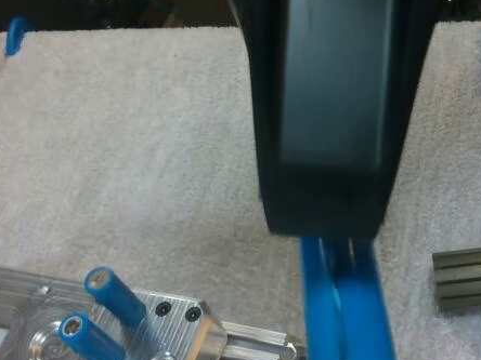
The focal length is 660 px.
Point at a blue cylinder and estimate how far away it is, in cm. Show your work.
Pixel: (103, 283)
Edge pixels: (106, 306), (125, 286)
Size in pixels = √((125 − 106)² + (306 − 286)²) = 28 px
Actual size ≈ 1.6 cm
Distance from the camera = focal length × actual size ÷ size in pixels = 660 × 1.6 ÷ 28 = 37.7 cm
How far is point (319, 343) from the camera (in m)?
0.111
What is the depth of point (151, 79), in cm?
65.0
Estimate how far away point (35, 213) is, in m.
0.578
